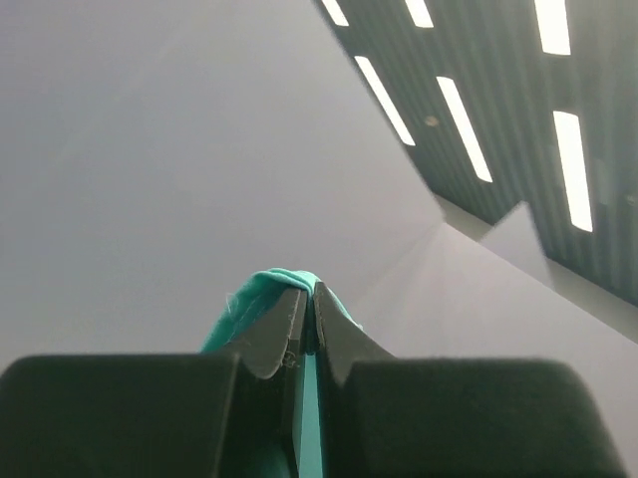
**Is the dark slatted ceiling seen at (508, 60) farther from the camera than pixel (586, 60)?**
Yes

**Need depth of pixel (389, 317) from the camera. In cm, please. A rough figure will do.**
Approx. 96 cm

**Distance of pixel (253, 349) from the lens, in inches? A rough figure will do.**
Approx. 3 in

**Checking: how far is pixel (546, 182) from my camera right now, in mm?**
Approx. 3055 mm

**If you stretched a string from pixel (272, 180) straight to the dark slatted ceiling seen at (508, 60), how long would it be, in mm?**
Approx. 2530 mm

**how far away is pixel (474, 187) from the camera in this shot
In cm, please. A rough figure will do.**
Approx. 380 cm

